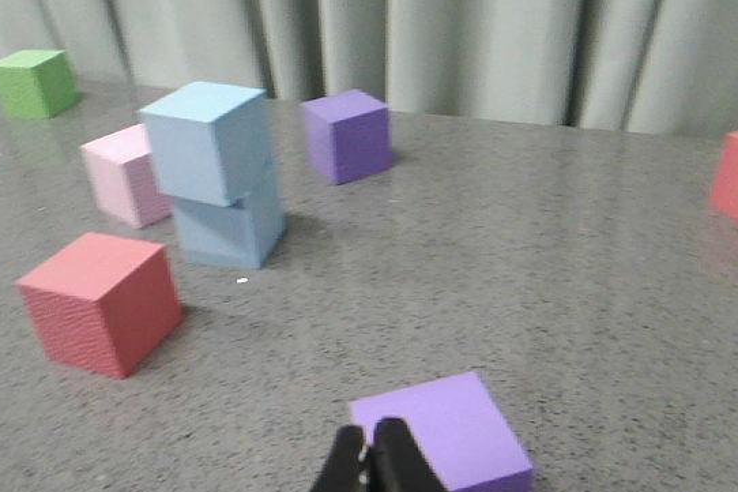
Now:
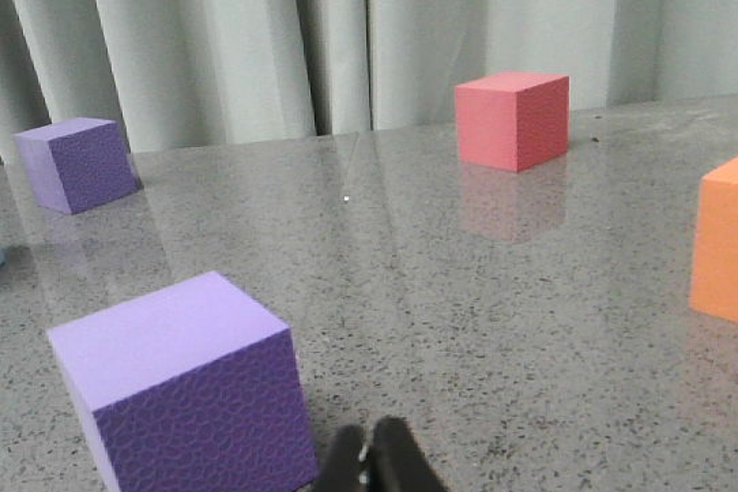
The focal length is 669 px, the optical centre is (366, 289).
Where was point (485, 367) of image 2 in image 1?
[683, 491]
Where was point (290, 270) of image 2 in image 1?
[520, 313]
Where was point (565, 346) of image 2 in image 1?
out of view
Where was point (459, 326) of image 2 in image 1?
[667, 434]
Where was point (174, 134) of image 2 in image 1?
[430, 98]
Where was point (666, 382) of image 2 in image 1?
out of view
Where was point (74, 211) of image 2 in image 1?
[338, 183]
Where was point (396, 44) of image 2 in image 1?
[675, 49]
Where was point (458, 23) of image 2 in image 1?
out of view
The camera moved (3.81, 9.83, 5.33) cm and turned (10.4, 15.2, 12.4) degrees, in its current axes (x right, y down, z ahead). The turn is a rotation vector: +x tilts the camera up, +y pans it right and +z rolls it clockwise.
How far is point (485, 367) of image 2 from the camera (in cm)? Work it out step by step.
In image 1: (683, 491)
Lens distortion: small
Corrected for the turn = (683, 491) rotated by (-10.4, -15.2, -12.4) degrees = (546, 552)
Parallax in y = 552 - 367 = 185 px
Pixels from centre = 552 - 289 = 263 px
Depth = (focal length * move down - pixels from centre * move ahead) / parallax = (669 * 9.83 - 263 * 5.33) / 185 = (6576.27 - 1401.79) / 185 = 5174.48 / 185 = 28.0 cm
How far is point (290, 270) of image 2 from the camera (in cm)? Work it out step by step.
In image 1: (520, 313)
Lens distortion: small
Corrected for the turn = (520, 313) rotated by (-10.4, -15.2, -12.4) degrees = (357, 420)
Parallax in y = 420 - 270 = 150 px
Pixels from centre = 420 - 289 = 131 px
Depth = (focal length * move down - pixels from centre * move ahead) / parallax = (669 * 9.83 - 131 * 5.33) / 150 = (6576.27 - 698.23) / 150 = 5878.04 / 150 = 39.2 cm
